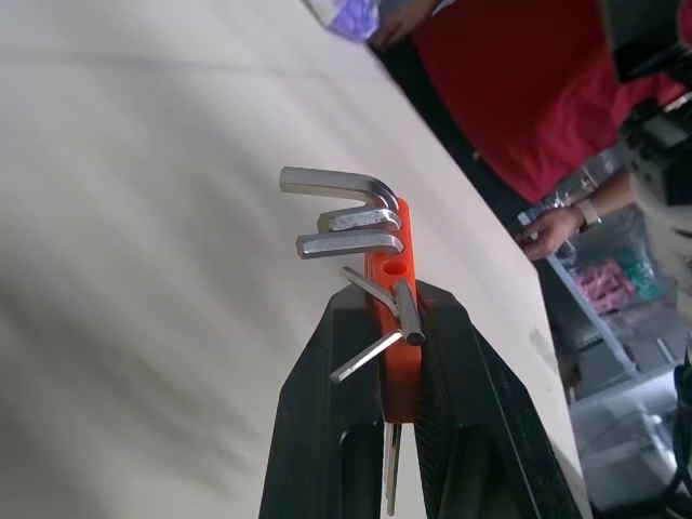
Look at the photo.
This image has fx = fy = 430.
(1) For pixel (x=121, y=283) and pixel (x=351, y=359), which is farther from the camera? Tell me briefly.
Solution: Pixel (x=121, y=283) is farther.
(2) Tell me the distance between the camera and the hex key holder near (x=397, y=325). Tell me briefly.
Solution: 7.4 cm or so.
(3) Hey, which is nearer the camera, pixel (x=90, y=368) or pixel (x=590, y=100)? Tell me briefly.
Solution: pixel (x=90, y=368)
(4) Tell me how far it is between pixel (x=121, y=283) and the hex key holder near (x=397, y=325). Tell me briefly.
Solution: Just about 8.6 cm.
